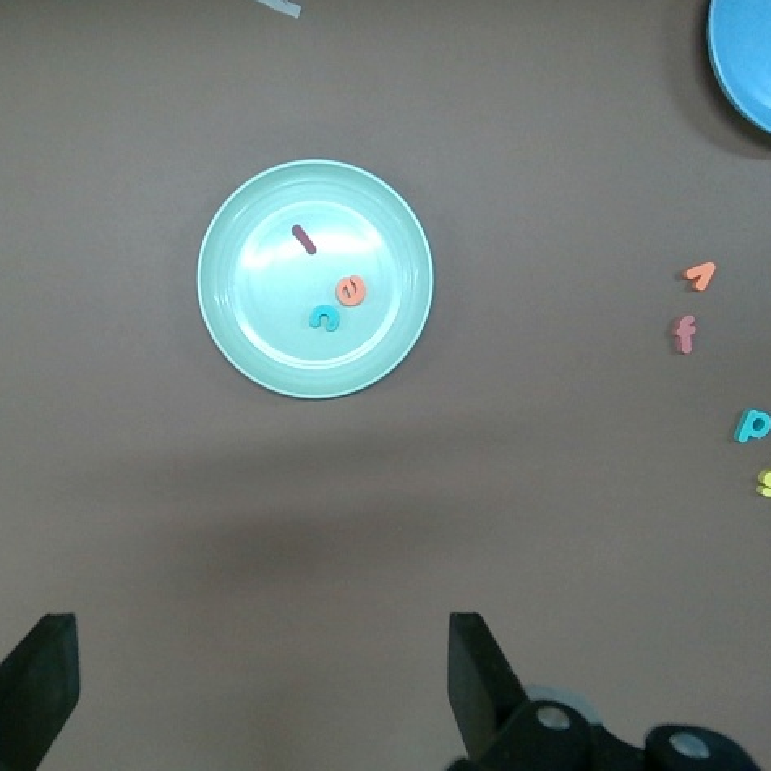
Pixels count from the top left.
How far forward must the end effector still travel before its fingertips draw level with the plate at (316,261) in centimetres? -> About 39.1 cm
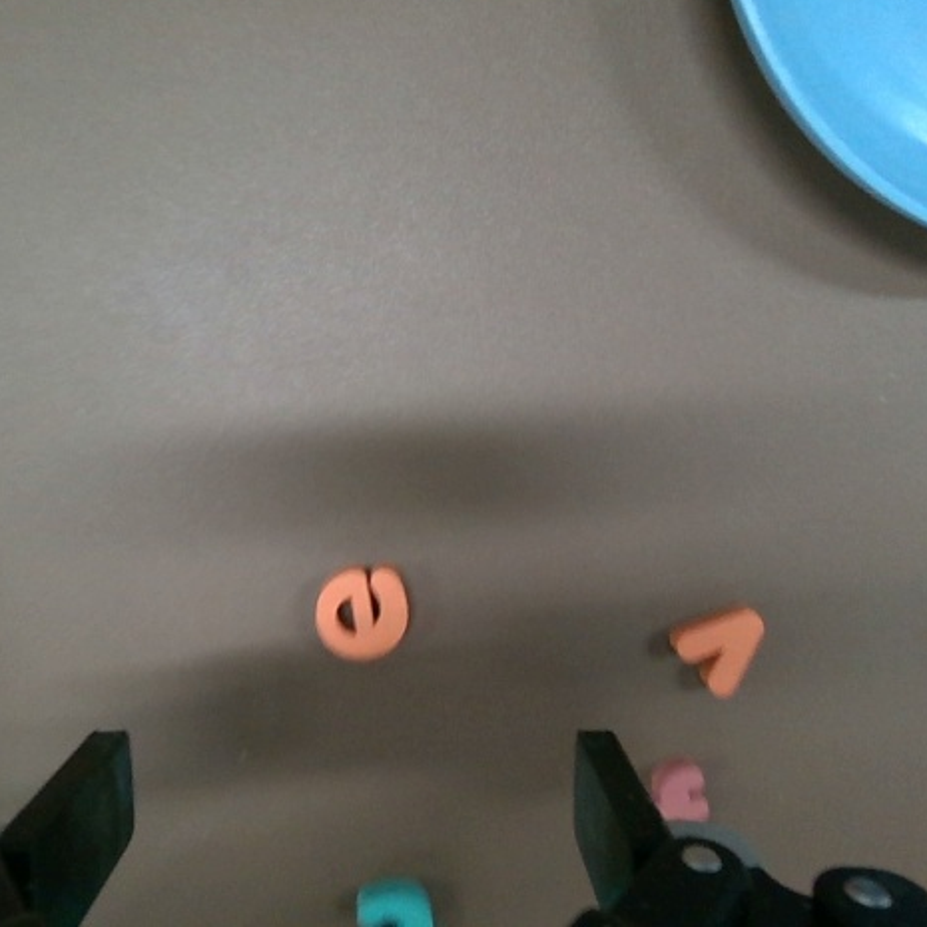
How far forward must the end effector still travel before its fingertips draw level with the plate at (904,70) in centimetres? -> About 5.9 cm
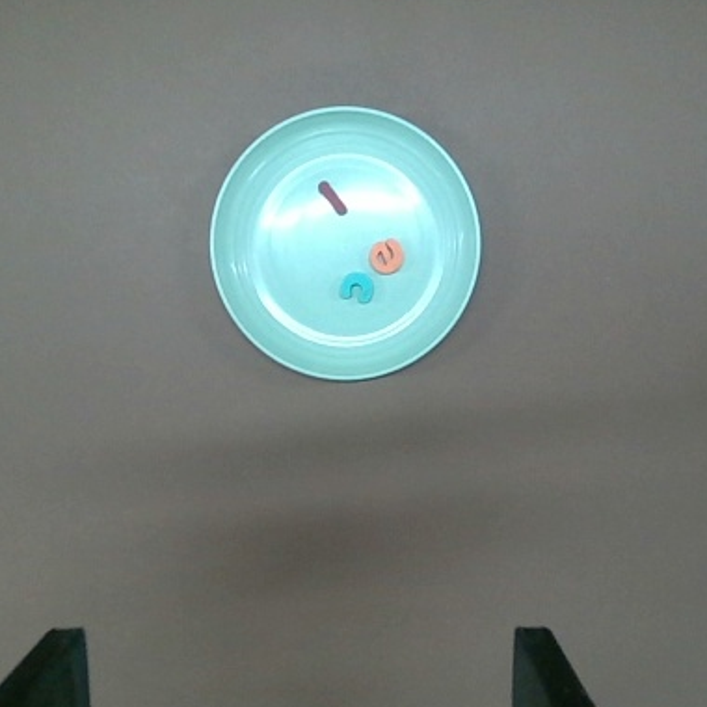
How far forward must the end effector still travel before its fingertips draw level with the plate at (345,227) in centimetres? -> About 39.2 cm
